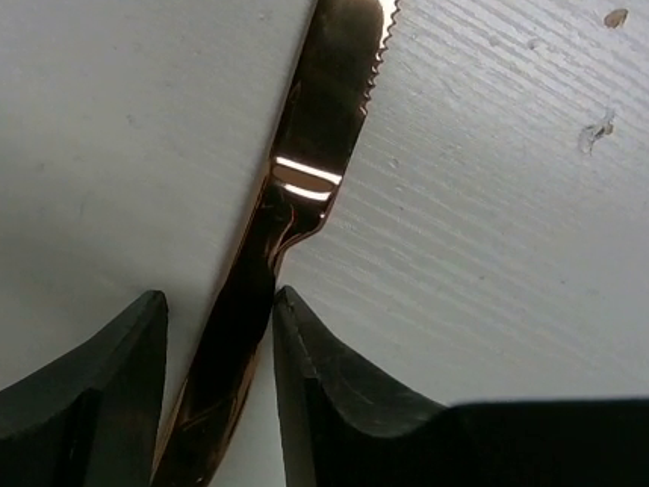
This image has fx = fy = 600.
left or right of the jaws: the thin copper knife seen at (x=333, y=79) Hmm, right.
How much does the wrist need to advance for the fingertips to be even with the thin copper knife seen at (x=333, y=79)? It's 1.3in.
